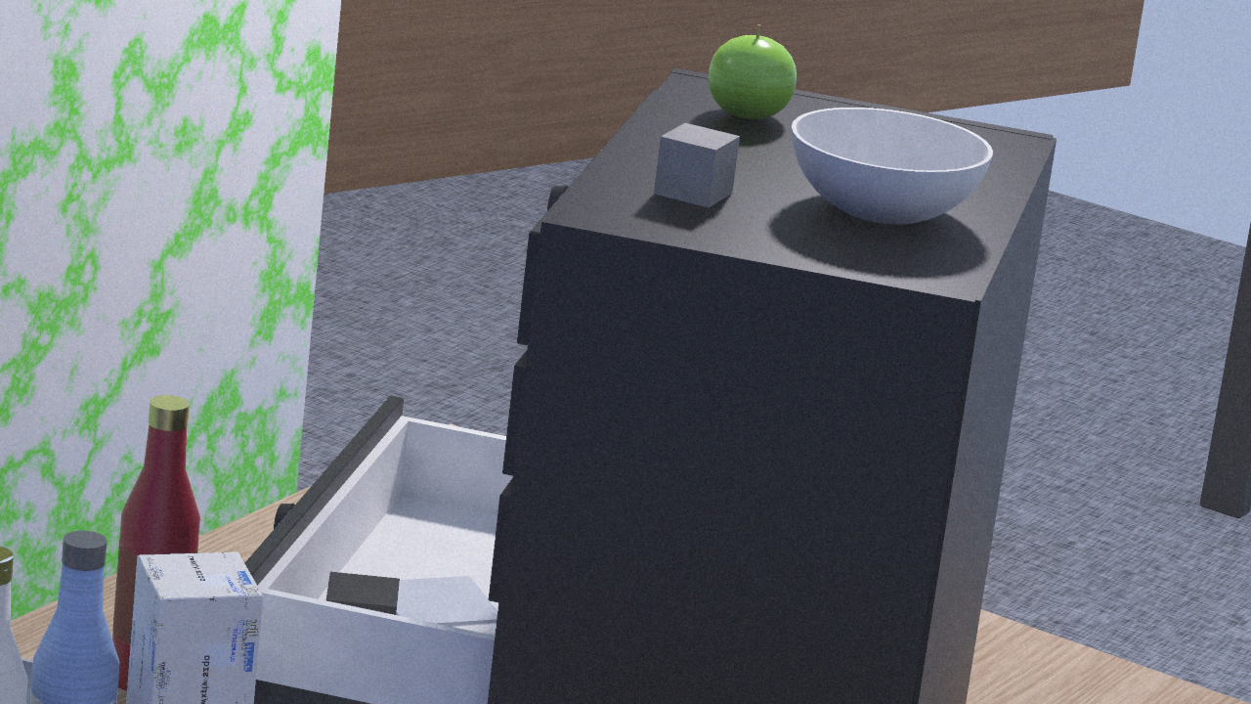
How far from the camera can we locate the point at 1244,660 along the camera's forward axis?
543.6 centimetres

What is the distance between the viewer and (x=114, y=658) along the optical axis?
8.717 ft

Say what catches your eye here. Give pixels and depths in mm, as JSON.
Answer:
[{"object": "cube", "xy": [696, 164], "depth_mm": 2618}, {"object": "tile", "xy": [445, 601], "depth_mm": 2884}]

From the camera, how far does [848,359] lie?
2534 mm

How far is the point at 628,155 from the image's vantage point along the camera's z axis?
271.3 cm

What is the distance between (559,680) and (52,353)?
0.790 meters

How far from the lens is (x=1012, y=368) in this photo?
112.79 inches

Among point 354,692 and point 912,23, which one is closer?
point 354,692

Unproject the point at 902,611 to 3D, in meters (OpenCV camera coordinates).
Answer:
(0.188, 0.176, 2.583)

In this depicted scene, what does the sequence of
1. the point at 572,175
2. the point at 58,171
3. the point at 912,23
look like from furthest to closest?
the point at 912,23
the point at 572,175
the point at 58,171

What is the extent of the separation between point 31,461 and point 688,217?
905 mm

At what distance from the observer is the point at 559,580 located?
263.5 cm

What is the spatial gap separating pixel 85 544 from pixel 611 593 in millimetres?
363

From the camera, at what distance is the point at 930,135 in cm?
270.3

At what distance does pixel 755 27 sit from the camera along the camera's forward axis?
7440 millimetres

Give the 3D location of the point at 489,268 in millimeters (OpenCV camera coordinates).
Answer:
(-237, -145, 6630)

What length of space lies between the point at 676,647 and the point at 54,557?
35.61 inches

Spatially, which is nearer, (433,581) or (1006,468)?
(433,581)
